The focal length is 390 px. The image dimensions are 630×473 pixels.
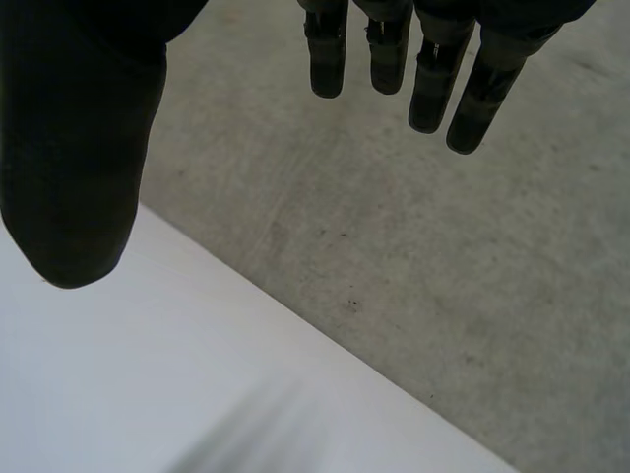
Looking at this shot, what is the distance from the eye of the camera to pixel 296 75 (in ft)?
2.237

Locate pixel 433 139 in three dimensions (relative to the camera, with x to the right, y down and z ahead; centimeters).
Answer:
(19.5, -14.9, 61.7)

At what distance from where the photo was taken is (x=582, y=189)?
55.3 cm

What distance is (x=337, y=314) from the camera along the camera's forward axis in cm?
67.9

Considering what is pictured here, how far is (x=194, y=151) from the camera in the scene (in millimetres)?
753

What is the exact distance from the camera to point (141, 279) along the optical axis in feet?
1.725

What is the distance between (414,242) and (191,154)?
45.3 centimetres

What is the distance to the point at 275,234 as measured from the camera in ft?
2.326

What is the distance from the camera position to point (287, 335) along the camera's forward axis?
605 mm

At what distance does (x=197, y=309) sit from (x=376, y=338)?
30.5 centimetres

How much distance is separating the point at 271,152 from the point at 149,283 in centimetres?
31.5

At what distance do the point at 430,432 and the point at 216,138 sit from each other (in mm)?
616

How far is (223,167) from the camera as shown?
735mm

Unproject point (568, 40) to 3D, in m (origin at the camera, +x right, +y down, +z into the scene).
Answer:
(0.367, -0.275, 0.549)

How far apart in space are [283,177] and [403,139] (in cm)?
21.6

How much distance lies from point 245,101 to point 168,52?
20.0 centimetres

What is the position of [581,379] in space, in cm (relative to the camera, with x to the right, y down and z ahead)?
(39.6, 21.5, 56.4)

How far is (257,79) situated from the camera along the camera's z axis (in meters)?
0.705
